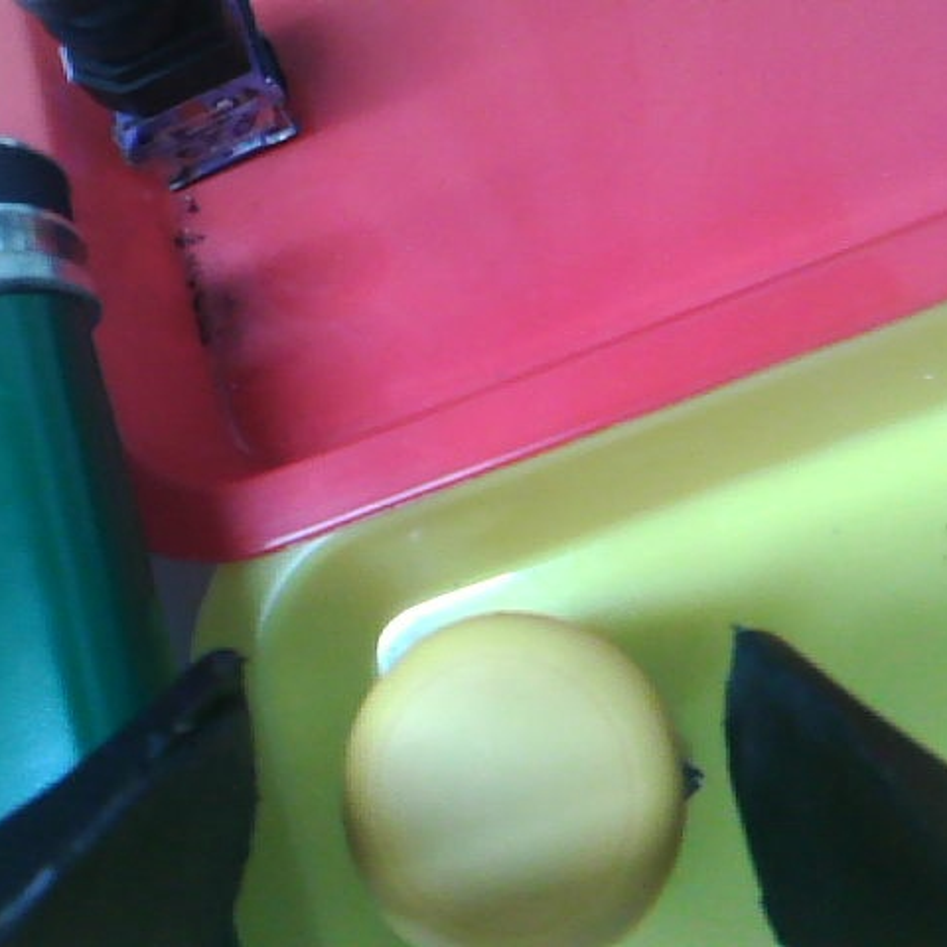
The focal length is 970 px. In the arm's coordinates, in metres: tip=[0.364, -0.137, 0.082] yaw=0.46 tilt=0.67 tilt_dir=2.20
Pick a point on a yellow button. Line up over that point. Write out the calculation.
Yellow button: pixel (517, 778)
Going straight down, the gripper lands at: (503, 717)
Error right in the picture: about 0.002 m
Error up in the picture: about -0.007 m
Picture right, in the arm's axes = (cos(yaw), sin(yaw)) = (cos(0.46), sin(0.46)) = (0.896, 0.444)
Picture up, in the arm's axes = (-sin(yaw), cos(yaw)) = (-0.444, 0.896)
Move = error right * picture right + error up * picture up = 0.002 * (0.896, 0.444) + (-0.007) * (-0.444, 0.896) = (0.005, -0.005) m
Goal = tip + move = (0.364, -0.137) + (0.005, -0.005) = (0.369, -0.142) m
Length of the move = sqrt(0.005^2 + (-0.005)^2) = 0.007 m
Lined up before the move (within 0.02 m)? 0.007 < 0.02, so yes
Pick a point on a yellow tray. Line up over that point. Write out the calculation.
Yellow tray: pixel (880, 592)
Going straight down, the gripper lands at: (503, 717)
Error right in the picture: about 0.062 m
Error up in the picture: about 0.023 m
Picture right, in the arm's axes = (cos(yaw), sin(yaw)) = (cos(0.46), sin(0.46)) = (0.896, 0.444)
Picture up, in the arm's axes = (-sin(yaw), cos(yaw)) = (-0.444, 0.896)
Move = error right * picture right + error up * picture up = 0.062 * (0.896, 0.444) + 0.023 * (-0.444, 0.896) = (0.045, 0.048) m
Goal = tip + move = (0.364, -0.137) + (0.045, 0.048) = (0.409, -0.089) m
Length of the move = sqrt(0.045^2 + 0.048^2) = 0.066 m
Lined up before the move (within 0.02 m)? 0.066 >= 0.02, so no
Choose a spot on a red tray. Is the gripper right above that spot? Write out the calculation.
Red tray: pixel (644, 219)
Going straight down, the gripper lands at: (503, 717)
Error right in the picture: about 0.023 m
Error up in the picture: about 0.103 m
Picture right, in the arm's axes = (cos(yaw), sin(yaw)) = (cos(0.46), sin(0.46)) = (0.896, 0.444)
Picture up, in the arm's axes = (-sin(yaw), cos(yaw)) = (-0.444, 0.896)
Move = error right * picture right + error up * picture up = 0.023 * (0.896, 0.444) + 0.103 * (-0.444, 0.896) = (-0.025, 0.102) m
Goal = tip + move = (0.364, -0.137) + (-0.025, 0.102) = (0.339, -0.035) m
Length of the move = sqrt((-0.025)^2 + 0.102^2) = 0.105 m
Lined up (within 0.02 m)? 0.105 >= 0.02, so no
